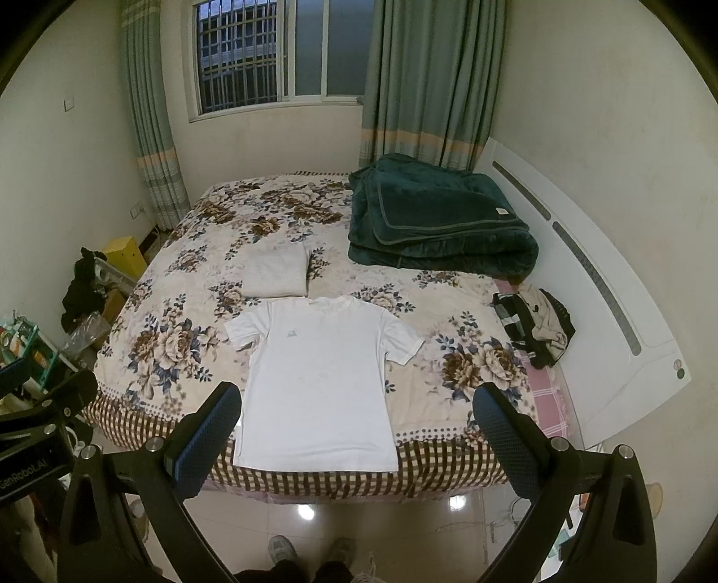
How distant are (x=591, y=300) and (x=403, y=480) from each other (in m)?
0.855

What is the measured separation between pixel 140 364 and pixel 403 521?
114.4cm

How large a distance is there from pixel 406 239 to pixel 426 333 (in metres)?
0.344

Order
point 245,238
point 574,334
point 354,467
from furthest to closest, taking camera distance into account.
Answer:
point 245,238
point 574,334
point 354,467

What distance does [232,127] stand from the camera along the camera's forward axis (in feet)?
4.981

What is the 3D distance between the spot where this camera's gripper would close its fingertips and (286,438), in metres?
0.617

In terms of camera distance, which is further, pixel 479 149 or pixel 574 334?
pixel 479 149

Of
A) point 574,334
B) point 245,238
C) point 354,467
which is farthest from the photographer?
point 245,238

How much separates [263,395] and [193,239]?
949 mm

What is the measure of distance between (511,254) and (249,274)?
103.7 cm

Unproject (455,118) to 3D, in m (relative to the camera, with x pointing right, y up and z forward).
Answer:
(0.646, 1.191, 1.394)

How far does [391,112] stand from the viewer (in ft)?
4.637

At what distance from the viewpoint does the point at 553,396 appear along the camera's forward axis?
73.6 centimetres

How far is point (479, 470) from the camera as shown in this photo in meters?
0.601

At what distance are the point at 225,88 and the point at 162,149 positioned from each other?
0.658m

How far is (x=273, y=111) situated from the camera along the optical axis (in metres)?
1.460

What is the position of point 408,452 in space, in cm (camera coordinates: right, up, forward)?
(13.7, -38.0, 62.5)

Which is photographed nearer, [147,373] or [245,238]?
[147,373]

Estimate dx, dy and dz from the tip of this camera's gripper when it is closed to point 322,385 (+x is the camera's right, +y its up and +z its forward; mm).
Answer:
(-92, -189, 612)

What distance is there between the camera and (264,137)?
1.598 meters

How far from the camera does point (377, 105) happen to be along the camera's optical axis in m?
1.394

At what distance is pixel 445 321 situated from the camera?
36.71 inches

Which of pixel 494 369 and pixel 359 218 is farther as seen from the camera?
pixel 359 218

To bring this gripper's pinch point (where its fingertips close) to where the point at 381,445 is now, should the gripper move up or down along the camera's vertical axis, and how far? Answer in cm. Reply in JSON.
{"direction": "down", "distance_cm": 32.4}

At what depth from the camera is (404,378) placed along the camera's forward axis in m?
0.775

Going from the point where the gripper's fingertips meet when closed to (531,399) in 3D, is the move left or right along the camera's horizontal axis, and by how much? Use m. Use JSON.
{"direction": "right", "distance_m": 0.573}

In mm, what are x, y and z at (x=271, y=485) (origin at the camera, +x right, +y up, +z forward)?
(-221, -479, 587)
